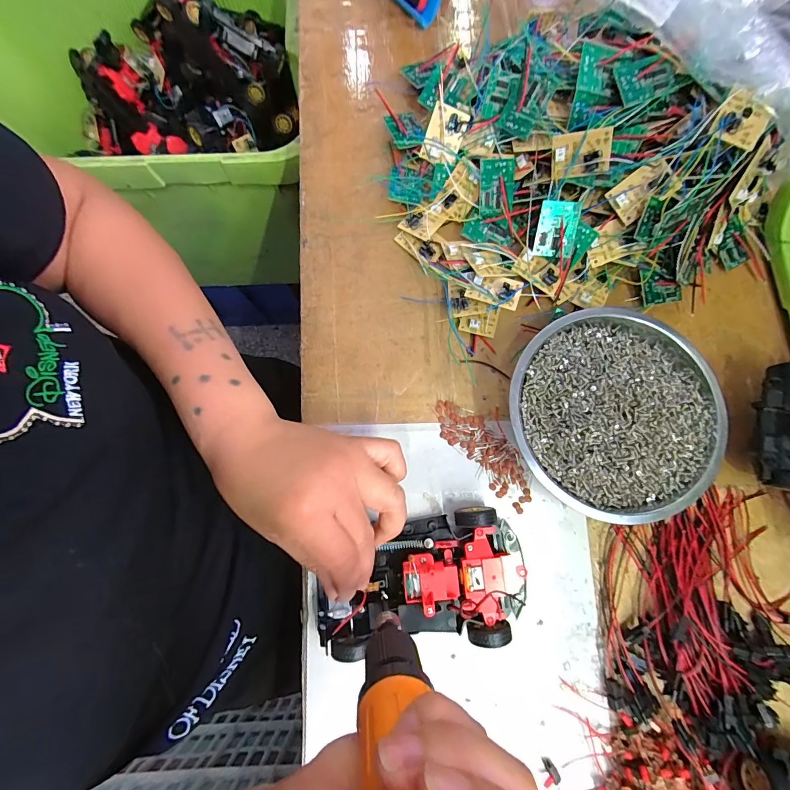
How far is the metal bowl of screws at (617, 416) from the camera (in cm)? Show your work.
Edge pixels: (509, 416), (728, 416)
Real size ~ 16.0 cm
Apparent size = 728 - 509 = 219 px
Focal length ~ 380 px
Distance = focal length * real size / apparent size = 380 * 16.0 / 219 = 27.8 cm
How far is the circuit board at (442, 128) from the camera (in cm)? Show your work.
Edge pixels: (454, 107), (434, 164)
Real size ~ 4.9 cm
Apparent size = sqrt((454 - 434)**2 + (164 - 107)**2) = 60 px
Distance = focal length * real size / apparent size = 380 * 4.9 / 60 = 31.0 cm
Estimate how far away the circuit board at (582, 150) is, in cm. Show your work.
Edge pixels: (551, 153), (611, 153)
Real size ~ 4.5 cm
Apparent size = 611 - 551 = 60 px
Distance = focal length * real size / apparent size = 380 * 4.5 / 60 = 28.5 cm
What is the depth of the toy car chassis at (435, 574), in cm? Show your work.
Edge pixels: (318, 586), (526, 586)
Real size ~ 14.2 cm
Apparent size = 526 - 318 = 208 px
Distance = focal length * real size / apparent size = 380 * 14.2 / 208 = 25.9 cm
